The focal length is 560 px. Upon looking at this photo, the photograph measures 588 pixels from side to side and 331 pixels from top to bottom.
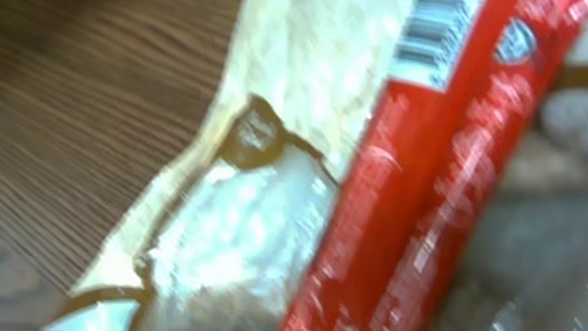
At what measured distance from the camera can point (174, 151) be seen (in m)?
0.189

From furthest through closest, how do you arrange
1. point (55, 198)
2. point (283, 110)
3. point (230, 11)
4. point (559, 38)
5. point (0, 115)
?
point (0, 115) → point (55, 198) → point (230, 11) → point (283, 110) → point (559, 38)

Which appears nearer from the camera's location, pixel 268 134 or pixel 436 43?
pixel 436 43

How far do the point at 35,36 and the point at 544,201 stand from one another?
0.705 feet

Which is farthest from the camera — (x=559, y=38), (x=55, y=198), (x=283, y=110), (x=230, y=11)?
(x=55, y=198)

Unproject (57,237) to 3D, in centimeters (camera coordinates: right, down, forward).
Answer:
(-9.4, 2.9, 20.9)

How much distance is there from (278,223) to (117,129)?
0.290 feet

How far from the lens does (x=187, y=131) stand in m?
0.189

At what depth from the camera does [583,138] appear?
0.362 feet

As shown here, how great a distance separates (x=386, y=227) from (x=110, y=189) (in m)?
0.121

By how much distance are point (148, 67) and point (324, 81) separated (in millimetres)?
87

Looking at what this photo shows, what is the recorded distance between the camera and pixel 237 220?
0.154 meters

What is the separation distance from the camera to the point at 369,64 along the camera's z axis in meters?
0.132

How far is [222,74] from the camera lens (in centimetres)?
18.6

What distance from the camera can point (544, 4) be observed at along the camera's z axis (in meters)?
0.111

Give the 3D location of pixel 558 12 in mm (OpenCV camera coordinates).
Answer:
(47, -27, 110)

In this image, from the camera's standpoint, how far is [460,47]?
0.377ft

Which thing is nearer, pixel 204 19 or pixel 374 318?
pixel 374 318

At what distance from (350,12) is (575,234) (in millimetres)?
68

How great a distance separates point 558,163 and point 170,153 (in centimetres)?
11.9

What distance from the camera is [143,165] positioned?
0.638 ft

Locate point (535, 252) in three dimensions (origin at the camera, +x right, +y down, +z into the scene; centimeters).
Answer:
(4.4, 1.6, 11.3)

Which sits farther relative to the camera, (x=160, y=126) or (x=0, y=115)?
(x=0, y=115)
